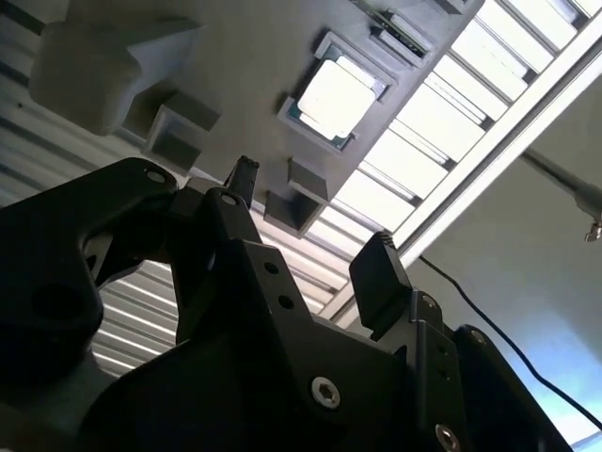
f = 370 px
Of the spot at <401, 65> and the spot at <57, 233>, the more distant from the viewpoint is the spot at <401, 65>.
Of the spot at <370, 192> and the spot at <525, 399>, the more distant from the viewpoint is the spot at <370, 192>.
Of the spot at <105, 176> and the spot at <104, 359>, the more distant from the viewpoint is the spot at <104, 359>.
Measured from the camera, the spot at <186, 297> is 9.5 centimeters away.
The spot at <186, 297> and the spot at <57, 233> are 3.5 centimeters apart.
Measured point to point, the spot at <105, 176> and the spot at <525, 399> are 11.9 centimeters apart.
